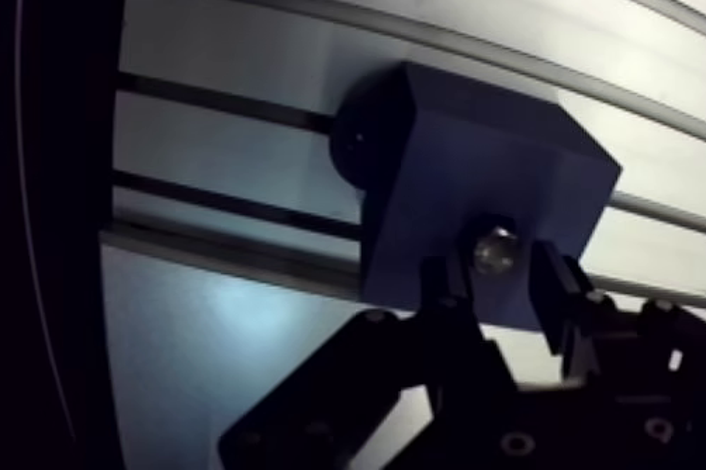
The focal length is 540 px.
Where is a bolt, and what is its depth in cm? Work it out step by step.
Pixel: (494, 251)
Opposite edges: (473, 251), (518, 251)
Span in the image = 518 - 473 = 45 px
Actual span ~ 1.5 cm
Depth = focal length * actual span / span in the image = 540 * 1.5 / 45 = 18.0 cm
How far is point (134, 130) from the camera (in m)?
0.228
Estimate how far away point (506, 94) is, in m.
0.216
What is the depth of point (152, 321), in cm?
26.6
